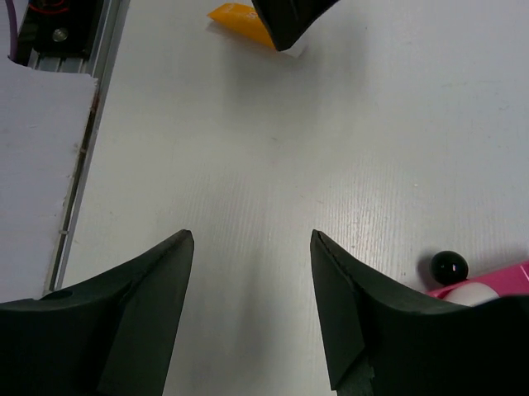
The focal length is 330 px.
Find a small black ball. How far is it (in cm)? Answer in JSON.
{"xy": [449, 267], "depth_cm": 27.6}
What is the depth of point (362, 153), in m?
0.337
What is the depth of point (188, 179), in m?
0.346
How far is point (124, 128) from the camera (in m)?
0.366
